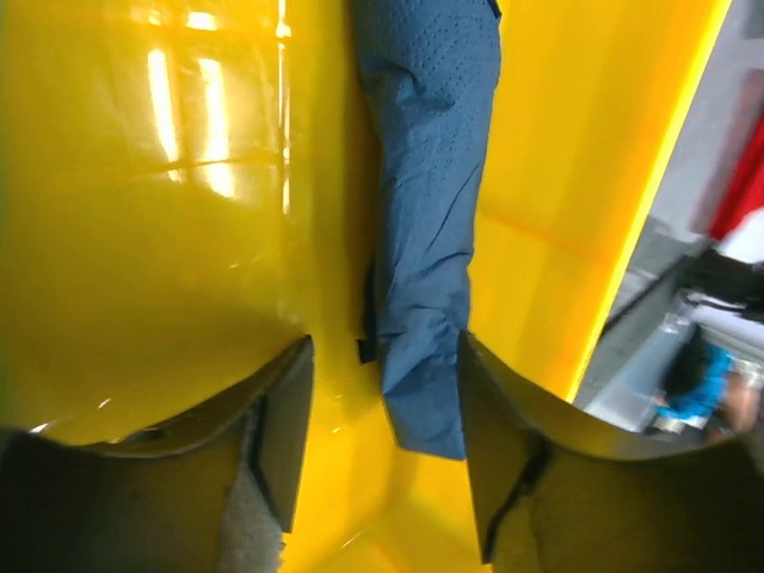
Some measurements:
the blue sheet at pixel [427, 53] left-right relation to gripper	Right.
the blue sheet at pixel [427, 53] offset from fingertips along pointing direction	3.0 centimetres.
